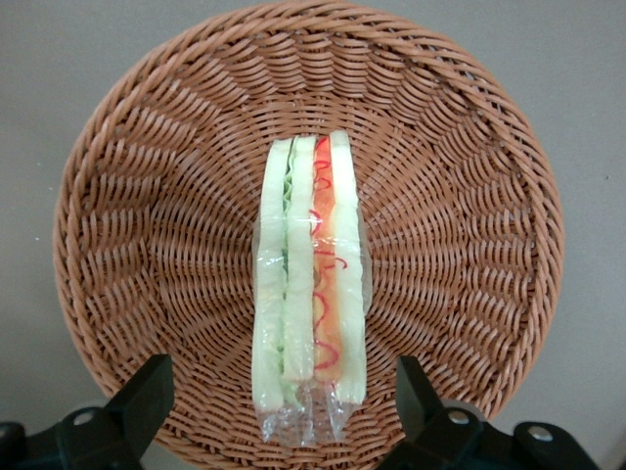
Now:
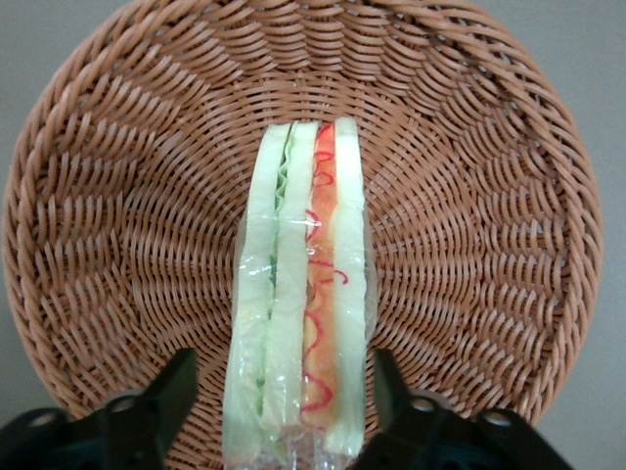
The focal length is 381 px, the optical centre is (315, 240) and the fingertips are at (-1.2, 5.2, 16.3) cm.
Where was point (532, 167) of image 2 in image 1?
[499, 164]
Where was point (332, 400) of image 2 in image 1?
[339, 360]
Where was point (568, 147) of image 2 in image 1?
[527, 146]
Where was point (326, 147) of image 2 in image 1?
[323, 157]
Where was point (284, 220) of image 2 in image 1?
[291, 220]
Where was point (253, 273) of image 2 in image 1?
[269, 263]
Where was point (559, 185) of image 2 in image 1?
[523, 178]
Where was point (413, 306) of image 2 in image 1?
[407, 292]
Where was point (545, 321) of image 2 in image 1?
[521, 297]
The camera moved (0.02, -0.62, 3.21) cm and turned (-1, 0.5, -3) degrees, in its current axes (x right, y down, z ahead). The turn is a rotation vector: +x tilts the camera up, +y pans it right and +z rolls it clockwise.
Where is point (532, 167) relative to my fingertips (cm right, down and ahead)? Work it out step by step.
Match in image 1: (499, 164)
Lens distortion: small
Without the rotation = (499, 164) rotated by (1, -0.5, 3) degrees = (499, 167)
Parallax in x = 499 − 532 = -33 px
Pixels from centre = 499 − 315 = 184 px
Depth = (focal length × move right − pixels from centre × move ahead) / parallax = (381 × 0.02 − 184 × 3.21) / (-33) = (7.62 − 590.64) / (-33) = -583.02 / (-33) = 17.7 cm
Right of the camera = (x − centre x) × depth / focal length = (532 − 315) × 17.7 / 381 = 10.1 cm
Down from the camera = (y − centre y) × depth / focal length = (167 − 240) × 17.7 / 381 = -3.4 cm
From the fingertips = (right, down, depth) − fingertips = (10.1, -3.4, 17.7) − (-1.2, 5.2, 16.3) = (11.3, -8.6, 1.4) cm
Between the fingers? no
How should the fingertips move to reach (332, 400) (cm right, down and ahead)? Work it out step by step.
Match in image 1: (339, 360)
Lens distortion: small
Without the rotation = (339, 360) rotated by (1, -0.5, 3) degrees = (329, 354)
Parallax in y = 354 − 400 = -46 px
Pixels from centre = 354 − 240 = 114 px
Depth = (focal length × move down − pixels from centre × move ahead) / parallax = (381 × (-0.62) − 114 × 3.21) / (-46) = (-236.22 − 365.94) / (-46) = -602.16 / (-46) = 13.1 cm
Right of the camera = (x − centre x) × depth / focal length = (332 − 315) × 13.1 / 381 = 0.6 cm
Down from the camera = (y − centre y) × depth / focal length = (400 − 240) × 13.1 / 381 = 5.5 cm
From the fingertips = (right, down, depth) − fingertips = (0.6, 5.5, 13.1) − (-1.2, 5.2, 16.3) = (1.8, 0.3, -3.2) cm
Between the fingers? maybe
